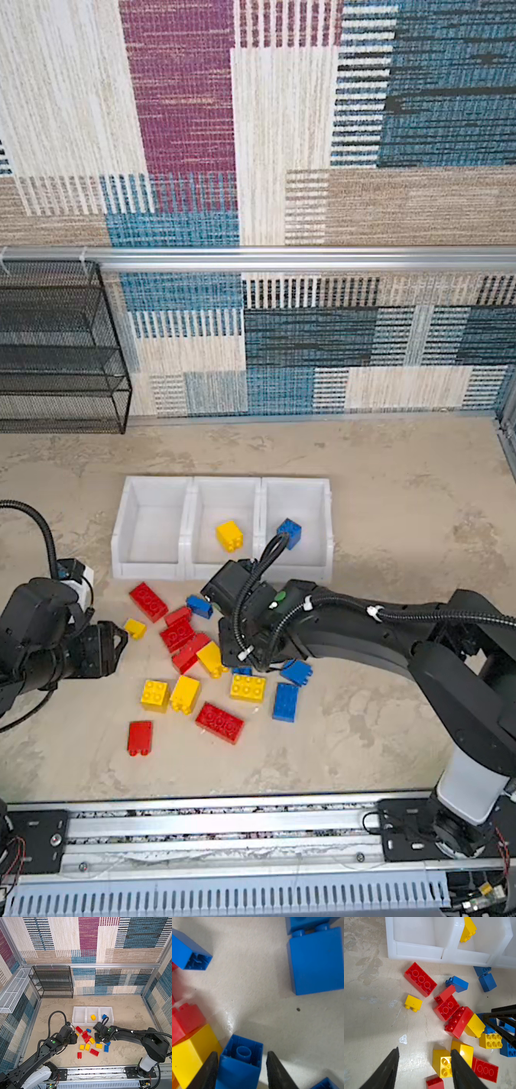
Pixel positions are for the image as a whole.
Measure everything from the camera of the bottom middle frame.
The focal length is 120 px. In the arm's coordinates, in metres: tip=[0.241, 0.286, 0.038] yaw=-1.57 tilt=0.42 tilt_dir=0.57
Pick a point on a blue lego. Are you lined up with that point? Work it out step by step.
Blue lego: at (240, 1072)
Where the gripper would land: (241, 1060)
Error right in the image ≈ 0.001 m
Error up in the image ≈ -0.004 m
Image right, in the arm's axes = (cos(yaw), sin(yaw)) = (cos(-1.57), sin(-1.57)) = (0.001, -1.000)
Image up, in the arm's axes = (-sin(yaw), cos(yaw)) = (1.000, 0.001)
Move = error right × image right + error up × image up = 0.001 × (0.001, -1.000) + (-0.004) × (1.000, 0.001) = (-0.004, -0.001) m
Goal = tip + move = (0.241, 0.286) + (-0.004, -0.001) = (0.237, 0.285) m
Distance to move = √((-0.004)² + (-0.001)²) = 0.004 m
Lined up (within 0.02 m)? 0.004 < 0.02, so yes
